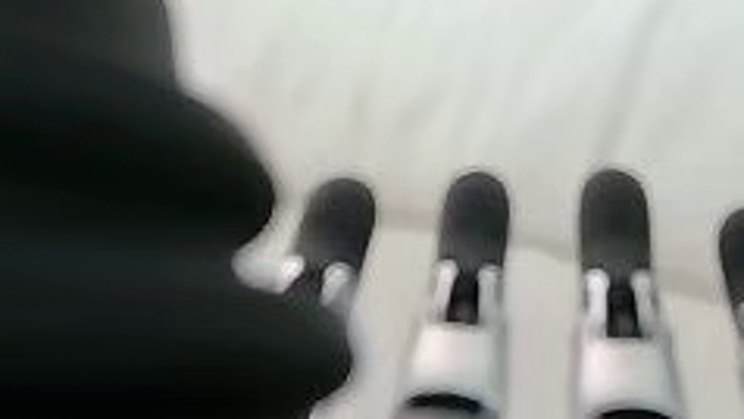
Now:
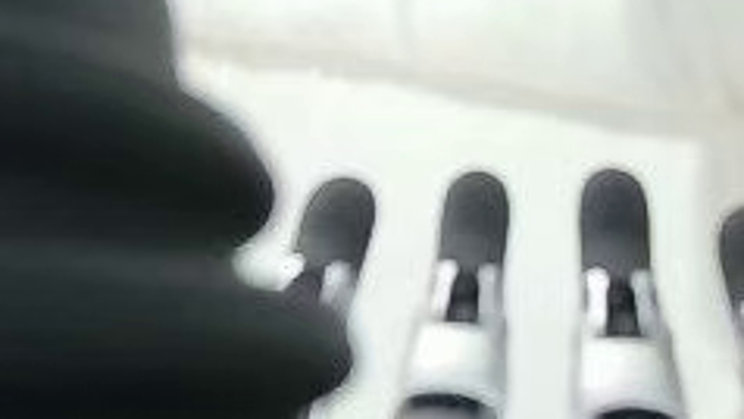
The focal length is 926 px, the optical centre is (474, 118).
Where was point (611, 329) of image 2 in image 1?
on the gripper
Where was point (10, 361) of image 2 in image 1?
on the gripper
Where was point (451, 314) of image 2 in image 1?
on the gripper
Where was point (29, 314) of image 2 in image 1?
on the gripper
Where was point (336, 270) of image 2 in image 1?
on the gripper
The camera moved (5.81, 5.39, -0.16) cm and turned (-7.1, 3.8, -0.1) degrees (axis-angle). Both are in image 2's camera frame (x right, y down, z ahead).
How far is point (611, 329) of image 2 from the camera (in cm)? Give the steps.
Match in image 1: it moves with the camera, so can't triangulate
Depth ≈ 12.2 cm
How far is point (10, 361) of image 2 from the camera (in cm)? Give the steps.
Match in image 1: it moves with the camera, so can't triangulate
Depth ≈ 5.0 cm
